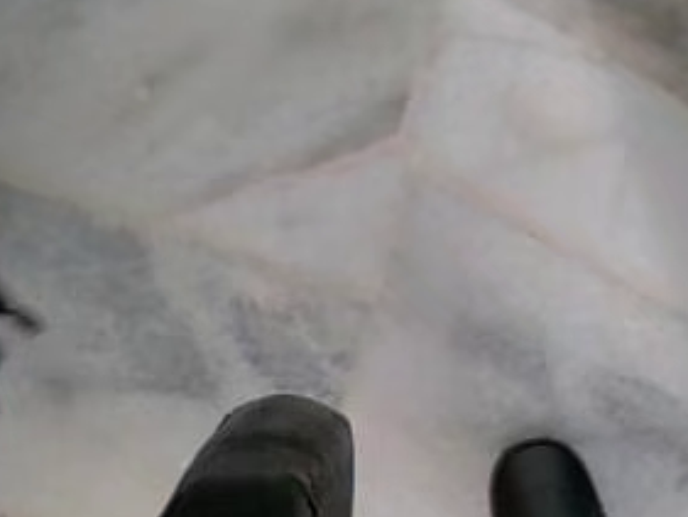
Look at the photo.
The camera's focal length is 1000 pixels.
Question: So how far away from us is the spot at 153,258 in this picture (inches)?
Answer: 26.0

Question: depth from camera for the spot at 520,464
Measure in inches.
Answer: 23.8

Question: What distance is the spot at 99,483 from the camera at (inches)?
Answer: 25.8

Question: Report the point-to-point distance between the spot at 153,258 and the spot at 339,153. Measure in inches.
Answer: 5.4

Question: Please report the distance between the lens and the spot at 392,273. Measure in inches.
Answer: 25.2

